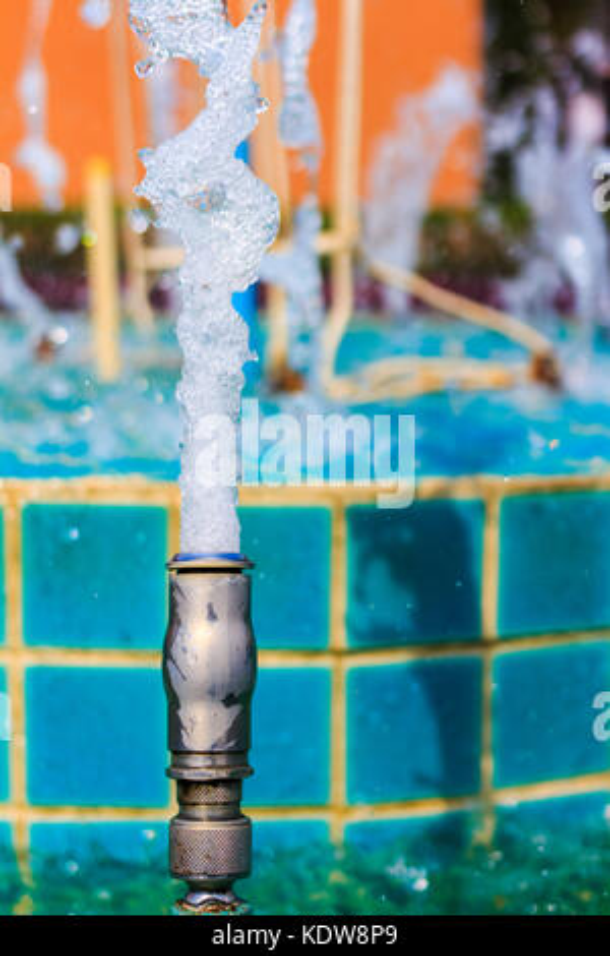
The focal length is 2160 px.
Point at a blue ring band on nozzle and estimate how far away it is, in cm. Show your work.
Pixel: (210, 562)
Opposite edges: (167, 564), (251, 562)
Apparent span = √((251 - 167)² + (564 - 562)²) = 84 px
Real span ≈ 4.7 cm
Depth = focal length · real span / apparent span = 2160 · 4.7 / 84 = 120.9 cm
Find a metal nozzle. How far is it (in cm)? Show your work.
Pixel: (208, 727)
Opposite edges: (208, 910), (212, 556)
Apparent span = √((212 - 208)² + (910 - 556)²) = 354 px
Real span ≈ 19.8 cm
Depth = focal length · real span / apparent span = 2160 · 19.8 / 354 = 120.8 cm
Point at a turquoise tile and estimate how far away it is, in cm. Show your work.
Pixel: (94, 576)
Opposite edges: (23, 519), (163, 629)
Apparent span = √((163 - 23)² + (629 - 519)²) = 178 px
Real span ≈ 11.2 cm
Depth = focal length · real span / apparent span = 2160 · 11.2 / 178 = 135.9 cm
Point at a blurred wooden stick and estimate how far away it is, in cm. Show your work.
Pixel: (102, 269)
Opposite edges: (98, 159), (108, 381)
Apparent span = √((108 - 98)² + (381 - 159)²) = 222 px
Real span ≈ 20.7 cm
Depth = focal length · real span / apparent span = 2160 · 20.7 / 222 = 201.4 cm
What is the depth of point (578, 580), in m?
1.402
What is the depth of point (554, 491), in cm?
138.5
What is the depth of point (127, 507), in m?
1.352
